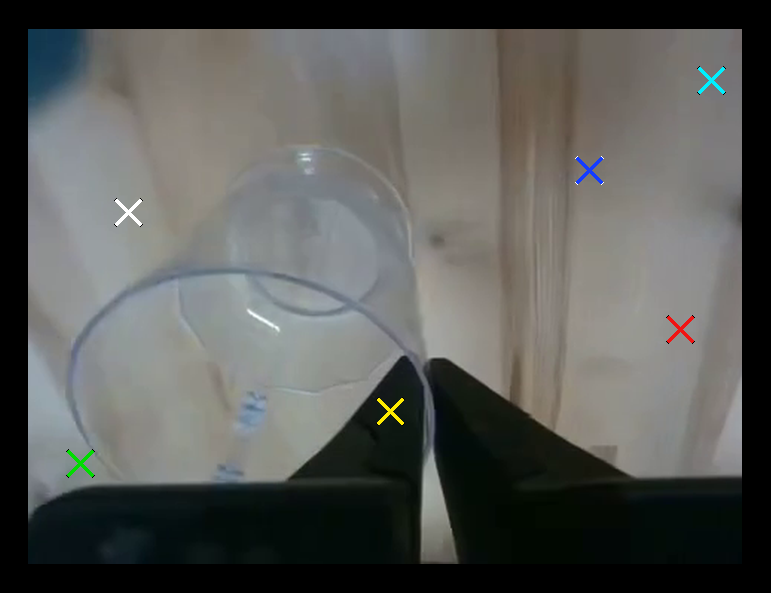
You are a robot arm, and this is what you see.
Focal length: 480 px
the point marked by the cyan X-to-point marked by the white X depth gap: 4.1 centimetres.
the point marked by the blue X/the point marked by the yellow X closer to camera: The point marked by the yellow X.
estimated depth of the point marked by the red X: 19.1 centimetres.
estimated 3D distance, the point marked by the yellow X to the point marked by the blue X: 12.6 centimetres.
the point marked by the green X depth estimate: 26.6 centimetres.
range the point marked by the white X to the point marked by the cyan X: 20.6 centimetres.
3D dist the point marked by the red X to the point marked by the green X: 30.5 centimetres.
